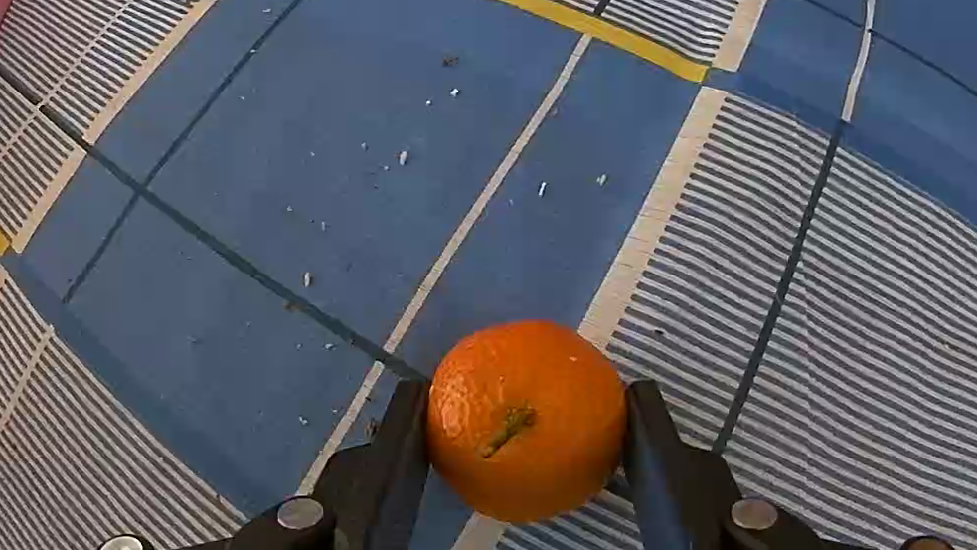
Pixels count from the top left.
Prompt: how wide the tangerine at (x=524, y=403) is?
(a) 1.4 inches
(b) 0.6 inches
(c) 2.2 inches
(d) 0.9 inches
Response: a

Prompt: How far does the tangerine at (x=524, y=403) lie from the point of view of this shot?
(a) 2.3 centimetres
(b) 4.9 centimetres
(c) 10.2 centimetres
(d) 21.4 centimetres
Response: c

